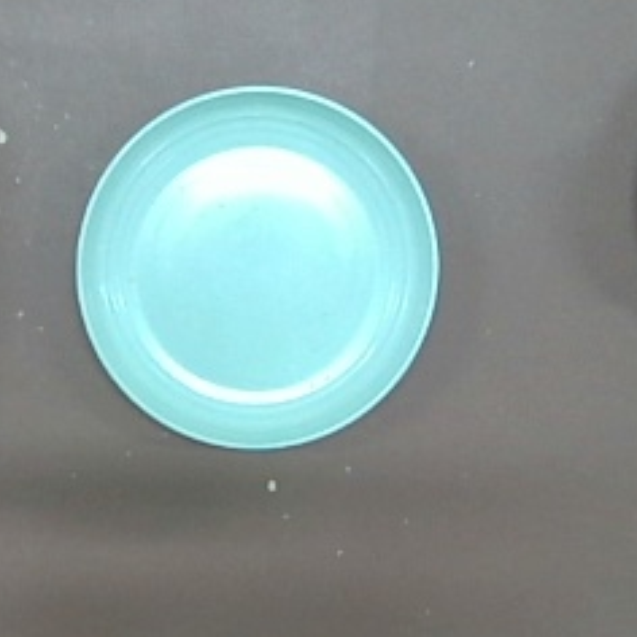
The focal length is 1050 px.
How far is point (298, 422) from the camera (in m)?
0.600
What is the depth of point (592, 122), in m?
0.584
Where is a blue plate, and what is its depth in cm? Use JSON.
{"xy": [260, 233], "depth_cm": 59.1}
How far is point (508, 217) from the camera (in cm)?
59.4
